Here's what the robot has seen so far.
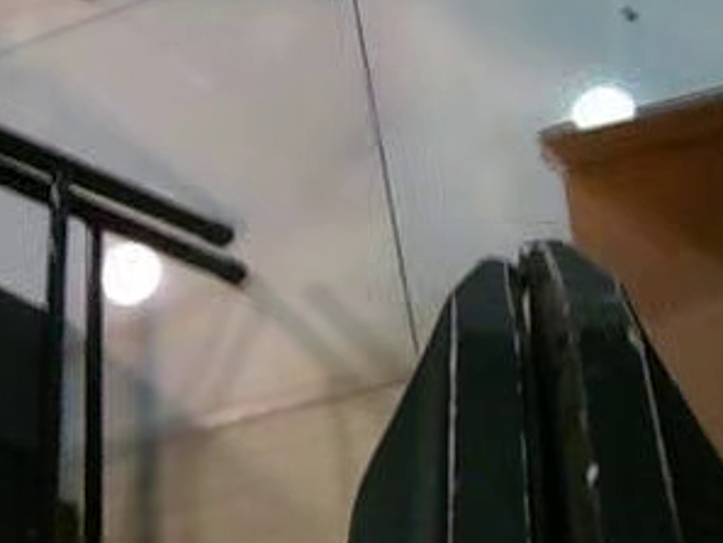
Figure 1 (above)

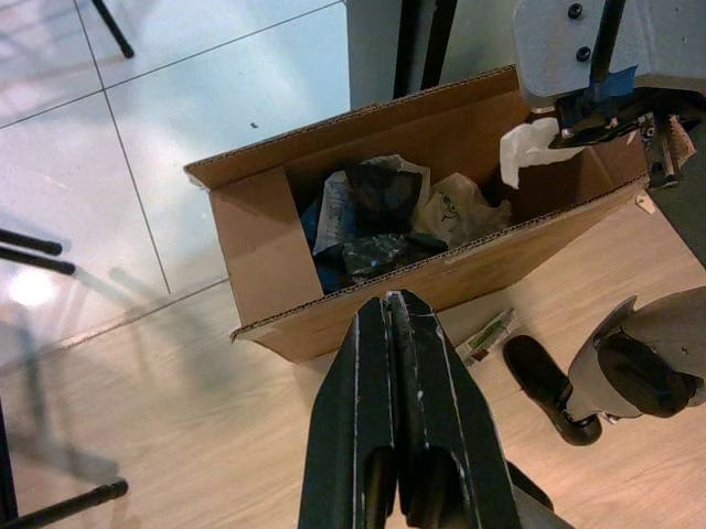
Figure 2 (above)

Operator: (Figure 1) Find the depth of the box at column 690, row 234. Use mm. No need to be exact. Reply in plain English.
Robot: 449 mm from the camera.
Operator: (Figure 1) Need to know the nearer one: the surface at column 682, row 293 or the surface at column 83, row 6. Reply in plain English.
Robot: It looks like the surface at column 682, row 293 is nearer.
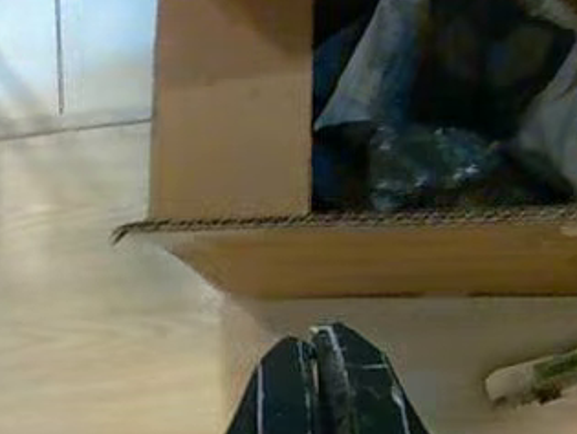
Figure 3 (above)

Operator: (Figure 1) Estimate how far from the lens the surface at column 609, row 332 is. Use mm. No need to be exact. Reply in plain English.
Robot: Maybe 78 mm.
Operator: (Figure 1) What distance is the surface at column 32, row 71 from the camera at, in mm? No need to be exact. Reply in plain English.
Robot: About 1048 mm from the camera.
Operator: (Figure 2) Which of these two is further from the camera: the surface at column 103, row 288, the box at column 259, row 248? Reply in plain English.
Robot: The surface at column 103, row 288 is further.
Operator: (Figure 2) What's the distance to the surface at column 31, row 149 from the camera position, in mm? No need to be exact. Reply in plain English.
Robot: Around 850 mm.
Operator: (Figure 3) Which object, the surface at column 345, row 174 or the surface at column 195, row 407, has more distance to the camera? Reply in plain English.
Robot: The surface at column 195, row 407 is more distant.
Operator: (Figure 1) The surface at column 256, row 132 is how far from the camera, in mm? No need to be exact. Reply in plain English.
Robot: The depth is 933 mm.
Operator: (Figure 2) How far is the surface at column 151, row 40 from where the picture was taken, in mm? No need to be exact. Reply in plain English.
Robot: 923 mm.
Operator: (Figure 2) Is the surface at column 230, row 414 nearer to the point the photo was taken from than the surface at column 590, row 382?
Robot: No.
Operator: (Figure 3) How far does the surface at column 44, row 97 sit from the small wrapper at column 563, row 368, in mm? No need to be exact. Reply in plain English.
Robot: They're about 551 mm apart.
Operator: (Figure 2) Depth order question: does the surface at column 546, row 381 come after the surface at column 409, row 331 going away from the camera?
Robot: Yes.
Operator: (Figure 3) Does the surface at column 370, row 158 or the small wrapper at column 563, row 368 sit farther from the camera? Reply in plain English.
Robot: Probably the small wrapper at column 563, row 368.
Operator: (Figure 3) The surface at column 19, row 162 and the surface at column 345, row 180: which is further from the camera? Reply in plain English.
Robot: That's the surface at column 19, row 162.
